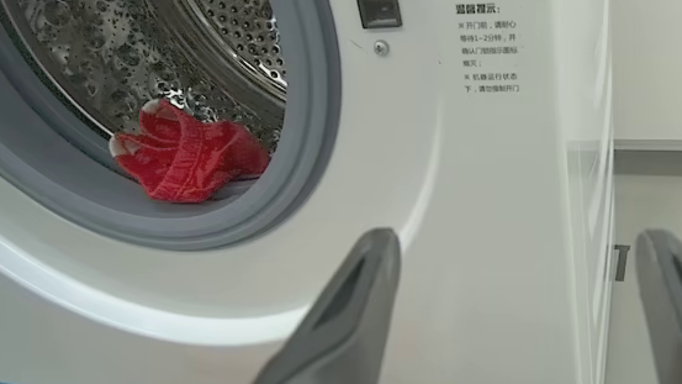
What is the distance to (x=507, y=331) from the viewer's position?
367mm

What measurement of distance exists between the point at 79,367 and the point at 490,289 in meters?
0.387

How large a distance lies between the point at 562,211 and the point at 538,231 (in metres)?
0.019

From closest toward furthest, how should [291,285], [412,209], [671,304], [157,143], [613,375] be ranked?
[671,304] → [412,209] → [291,285] → [157,143] → [613,375]

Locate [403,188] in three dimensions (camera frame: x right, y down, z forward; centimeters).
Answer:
(3.6, -0.2, 35.7)

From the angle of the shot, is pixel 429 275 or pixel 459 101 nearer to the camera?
pixel 459 101

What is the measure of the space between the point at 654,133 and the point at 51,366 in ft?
2.614

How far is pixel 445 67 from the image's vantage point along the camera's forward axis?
0.288 m

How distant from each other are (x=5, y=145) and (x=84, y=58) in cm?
13.2

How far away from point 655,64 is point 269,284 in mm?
644

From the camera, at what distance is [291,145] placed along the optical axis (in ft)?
1.208

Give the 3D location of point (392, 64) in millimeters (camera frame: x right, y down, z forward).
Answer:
(26, -66, 318)

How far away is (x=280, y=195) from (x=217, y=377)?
188 millimetres

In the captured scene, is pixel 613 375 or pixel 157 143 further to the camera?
pixel 613 375

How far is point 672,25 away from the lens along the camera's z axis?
2.472 feet

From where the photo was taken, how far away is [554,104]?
27.6 cm

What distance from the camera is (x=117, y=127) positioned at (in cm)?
56.4

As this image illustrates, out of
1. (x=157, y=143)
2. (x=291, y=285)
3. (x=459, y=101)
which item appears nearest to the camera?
(x=459, y=101)

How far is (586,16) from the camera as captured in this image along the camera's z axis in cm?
33.9

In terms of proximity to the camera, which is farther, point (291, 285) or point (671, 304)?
point (291, 285)

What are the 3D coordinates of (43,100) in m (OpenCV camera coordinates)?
(-0.220, -0.069, 0.522)

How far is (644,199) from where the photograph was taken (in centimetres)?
85.4

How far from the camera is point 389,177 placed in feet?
1.177
